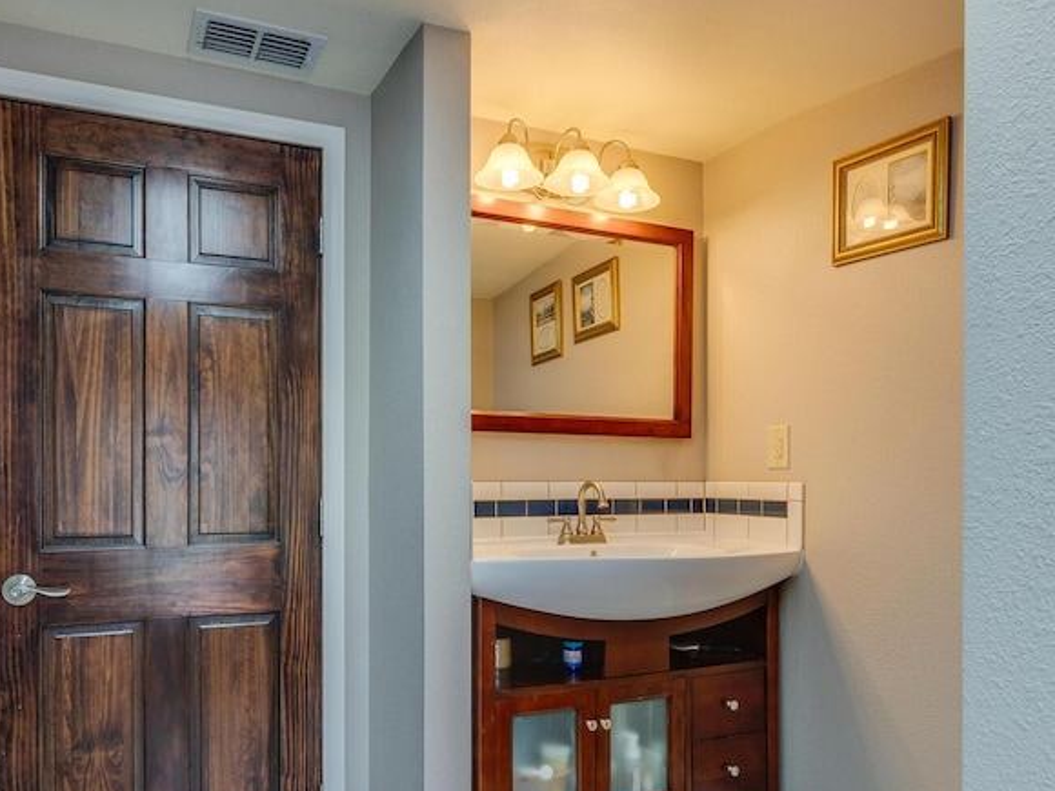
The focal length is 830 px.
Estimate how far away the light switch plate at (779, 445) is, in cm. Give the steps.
Edges: (778, 425), (777, 470)
Physical span ~ 13.9 cm
Span in the image = sqrt((778 - 777)**2 + (470 - 425)**2) = 45 px
Depth = focal length * physical span / span in the image = 830 * 13.9 / 45 = 256.4 cm
